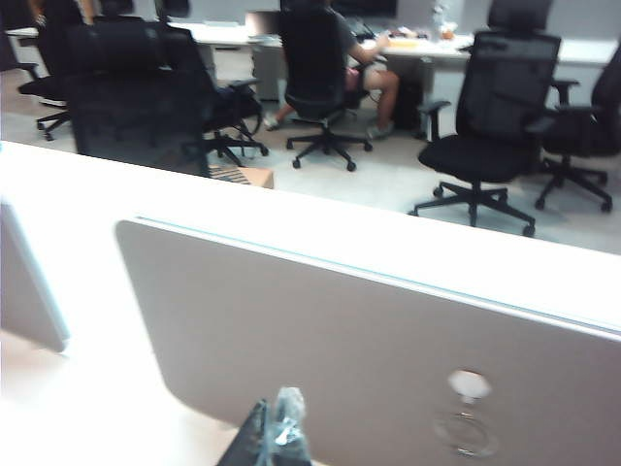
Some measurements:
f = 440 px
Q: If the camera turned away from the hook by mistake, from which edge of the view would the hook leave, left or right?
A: right
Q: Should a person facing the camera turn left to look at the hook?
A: yes
